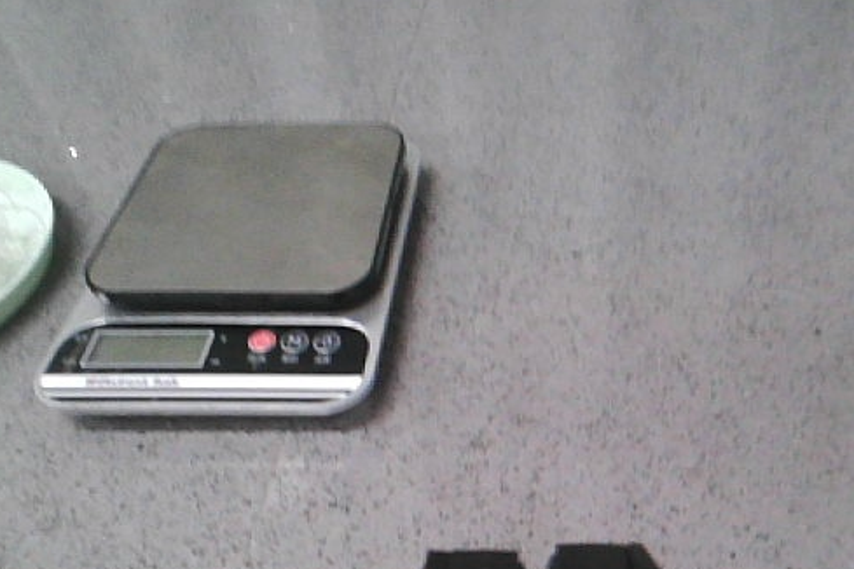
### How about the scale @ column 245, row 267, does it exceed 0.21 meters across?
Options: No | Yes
No

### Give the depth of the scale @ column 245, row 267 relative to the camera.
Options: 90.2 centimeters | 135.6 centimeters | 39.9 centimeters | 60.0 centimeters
39.9 centimeters

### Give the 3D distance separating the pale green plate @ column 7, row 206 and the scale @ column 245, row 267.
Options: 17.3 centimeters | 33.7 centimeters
17.3 centimeters

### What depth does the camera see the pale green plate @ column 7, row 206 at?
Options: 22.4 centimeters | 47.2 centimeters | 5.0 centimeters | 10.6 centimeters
47.2 centimeters

